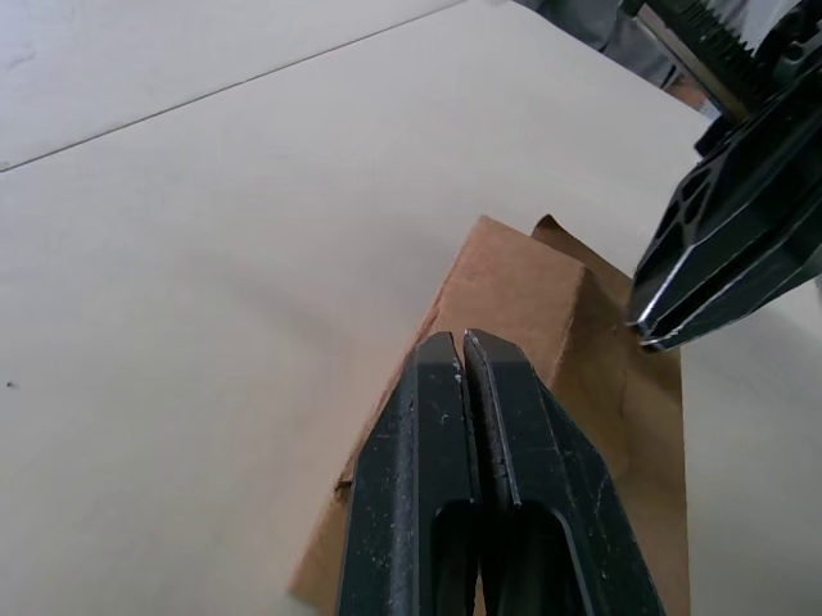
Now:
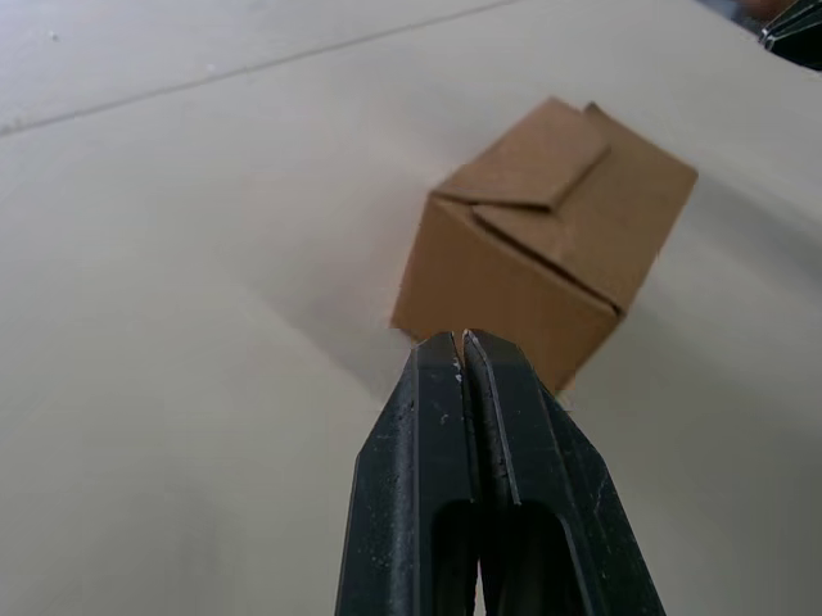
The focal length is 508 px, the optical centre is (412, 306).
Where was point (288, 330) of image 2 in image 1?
out of view
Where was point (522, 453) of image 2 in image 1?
on the gripper
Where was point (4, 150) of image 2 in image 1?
out of view
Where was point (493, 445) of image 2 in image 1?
on the gripper
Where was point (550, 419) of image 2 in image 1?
on the gripper
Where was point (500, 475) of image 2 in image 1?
on the gripper
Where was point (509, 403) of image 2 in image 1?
on the gripper
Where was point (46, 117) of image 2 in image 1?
out of view
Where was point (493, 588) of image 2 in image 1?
on the gripper
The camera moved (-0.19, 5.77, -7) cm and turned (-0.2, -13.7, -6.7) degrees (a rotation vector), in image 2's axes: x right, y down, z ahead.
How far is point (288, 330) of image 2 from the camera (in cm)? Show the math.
Same point in image 1: out of view, so can't triangulate
Depth by eye ≈ 18.7 cm
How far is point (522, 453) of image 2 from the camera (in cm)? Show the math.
Same point in image 1: it moves with the camera, so can't triangulate
Depth by eye ≈ 6.0 cm
